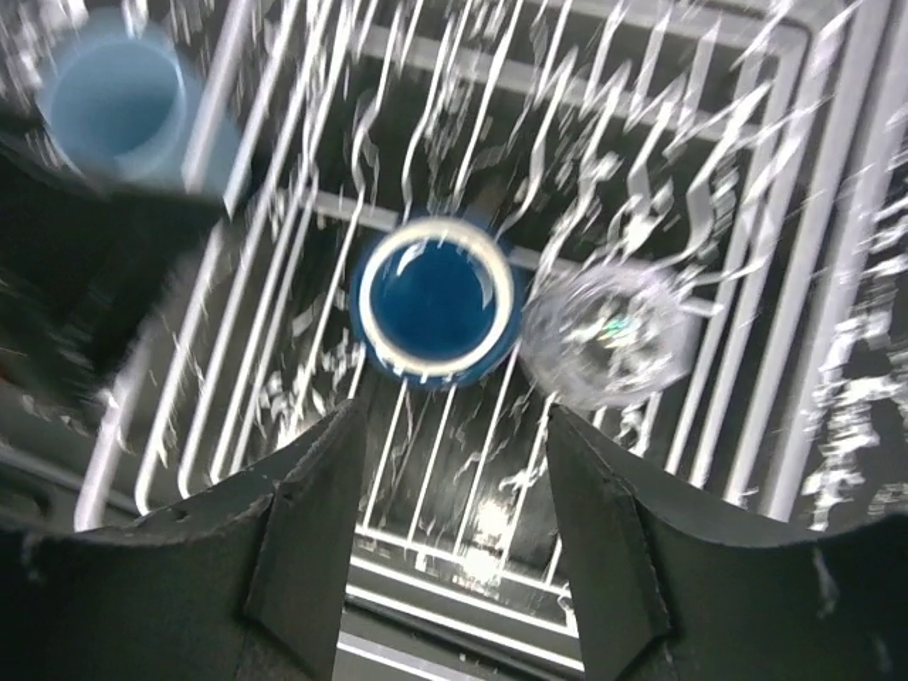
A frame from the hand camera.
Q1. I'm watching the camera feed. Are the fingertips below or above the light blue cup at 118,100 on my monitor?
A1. Below.

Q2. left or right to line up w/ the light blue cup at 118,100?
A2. left

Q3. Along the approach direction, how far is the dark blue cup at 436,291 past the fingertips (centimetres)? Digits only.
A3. 10.7

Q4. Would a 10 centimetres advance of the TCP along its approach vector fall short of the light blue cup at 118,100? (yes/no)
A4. Yes.

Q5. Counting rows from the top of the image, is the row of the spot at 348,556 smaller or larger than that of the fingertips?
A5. Larger.

